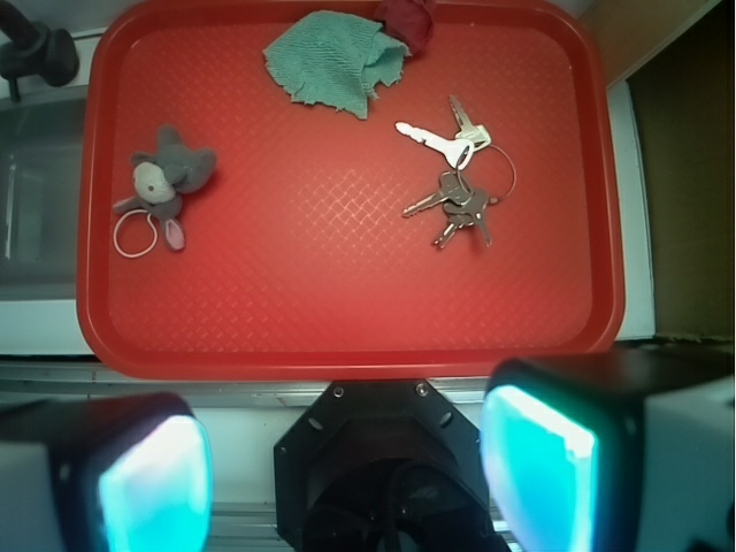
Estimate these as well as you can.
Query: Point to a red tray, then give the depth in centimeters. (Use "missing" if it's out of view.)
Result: (345, 334), 29 centimetres
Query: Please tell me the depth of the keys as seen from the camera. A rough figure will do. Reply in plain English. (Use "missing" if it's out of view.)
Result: The distance from the camera to the keys is 30 centimetres.
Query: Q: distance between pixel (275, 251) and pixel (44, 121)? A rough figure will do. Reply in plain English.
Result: Between pixel (275, 251) and pixel (44, 121), the distance is 24 centimetres.
